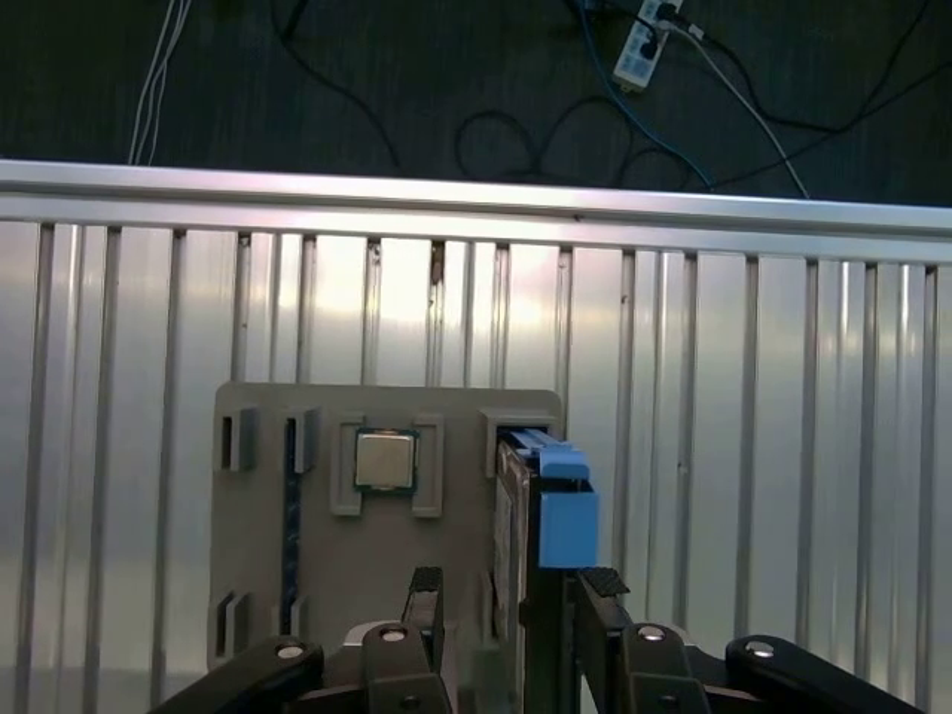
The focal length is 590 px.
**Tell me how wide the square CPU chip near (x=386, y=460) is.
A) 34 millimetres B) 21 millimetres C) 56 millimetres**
A)

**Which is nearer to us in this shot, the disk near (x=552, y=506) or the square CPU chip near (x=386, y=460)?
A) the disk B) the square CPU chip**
A)

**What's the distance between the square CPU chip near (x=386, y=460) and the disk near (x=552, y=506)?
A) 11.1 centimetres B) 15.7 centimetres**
B)

